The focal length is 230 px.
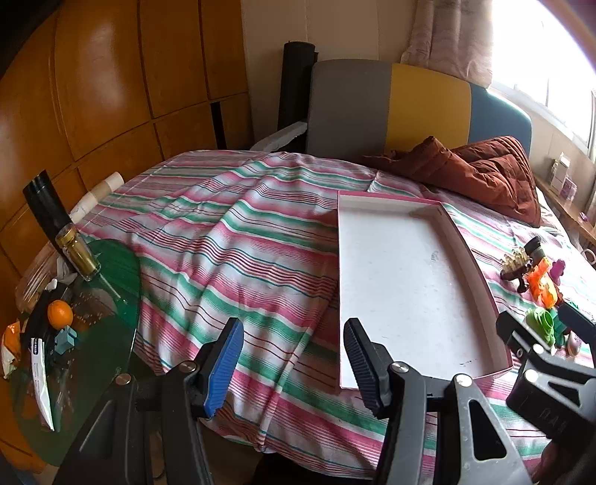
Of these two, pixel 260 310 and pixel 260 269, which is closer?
pixel 260 310

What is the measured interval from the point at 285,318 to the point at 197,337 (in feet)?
0.308

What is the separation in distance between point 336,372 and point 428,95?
41.80 inches

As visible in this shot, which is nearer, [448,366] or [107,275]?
[448,366]

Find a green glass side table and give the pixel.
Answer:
(111,335)

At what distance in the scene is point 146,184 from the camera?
1.810 feet

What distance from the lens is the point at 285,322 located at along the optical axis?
22.2cm

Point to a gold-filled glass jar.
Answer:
(78,255)

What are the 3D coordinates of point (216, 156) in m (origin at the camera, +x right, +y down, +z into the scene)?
(-0.234, -0.317, 0.623)

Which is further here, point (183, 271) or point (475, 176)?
point (475, 176)

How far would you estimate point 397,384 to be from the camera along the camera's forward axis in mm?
66

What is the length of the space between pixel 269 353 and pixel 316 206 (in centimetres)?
25.9

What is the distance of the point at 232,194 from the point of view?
0.433 m

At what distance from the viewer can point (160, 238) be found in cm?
35.0

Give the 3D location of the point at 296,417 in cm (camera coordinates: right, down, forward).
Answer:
(0.3, 13.2, 16.1)

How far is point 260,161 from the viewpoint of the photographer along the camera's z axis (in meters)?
0.516

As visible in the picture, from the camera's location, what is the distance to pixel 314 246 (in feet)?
1.017

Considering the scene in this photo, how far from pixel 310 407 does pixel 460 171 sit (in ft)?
1.647

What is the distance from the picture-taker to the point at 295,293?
250 millimetres

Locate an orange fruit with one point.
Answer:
(60, 313)
